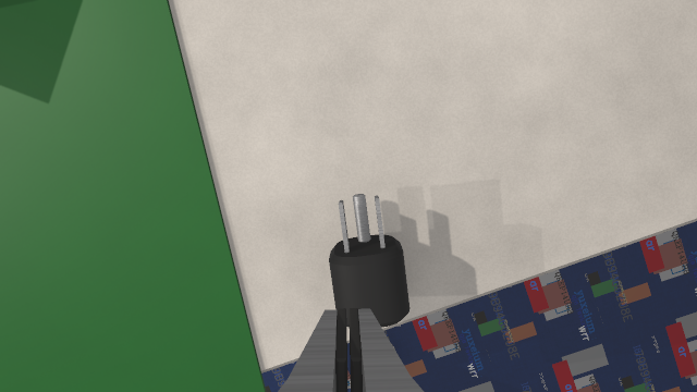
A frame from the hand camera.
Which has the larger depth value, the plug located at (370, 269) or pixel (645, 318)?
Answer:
pixel (645, 318)
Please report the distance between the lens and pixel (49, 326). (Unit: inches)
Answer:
7.4 in
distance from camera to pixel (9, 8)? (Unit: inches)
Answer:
6.7 in
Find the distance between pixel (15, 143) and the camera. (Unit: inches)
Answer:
7.0 in
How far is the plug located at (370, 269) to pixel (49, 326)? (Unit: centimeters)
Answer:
14.1 cm
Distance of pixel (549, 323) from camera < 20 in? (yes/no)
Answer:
no
